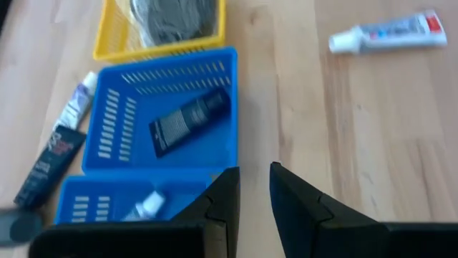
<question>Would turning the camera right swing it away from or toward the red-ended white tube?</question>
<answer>toward</answer>
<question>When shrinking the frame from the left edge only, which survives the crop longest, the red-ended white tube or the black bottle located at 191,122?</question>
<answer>the red-ended white tube</answer>
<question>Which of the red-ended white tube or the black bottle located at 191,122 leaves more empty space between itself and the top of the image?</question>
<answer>the black bottle</answer>
